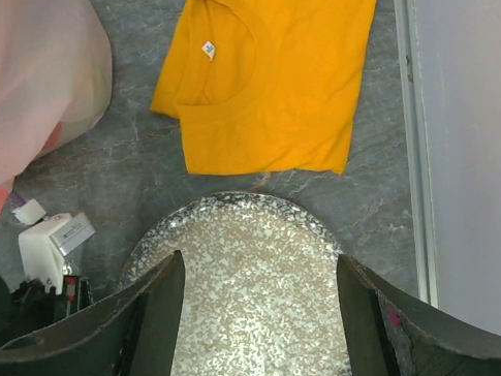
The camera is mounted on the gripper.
I want to know how far the dish at 248,269 is from the camera.
1. 34.4 inches 2. 9.5 inches 3. 18.1 inches
Answer: 3.
Tell me the distance between the camera and the spot at pixel 31,108.
1. 11.9 inches 2. 42.9 inches 3. 6.3 inches 4. 22.6 inches
Answer: 1.
Which one is farther, camera-wise: the spot at pixel 60,20 or the spot at pixel 394,181?
1. the spot at pixel 60,20 2. the spot at pixel 394,181
Answer: 2.
Distance of the spot at pixel 373,49 from the lens?
1. 14.0 inches 2. 20.4 inches
Answer: 2.
Could you figure out which of the spot at pixel 12,63 and the spot at pixel 361,290 is farther away?
1. the spot at pixel 12,63 2. the spot at pixel 361,290
Answer: 1.
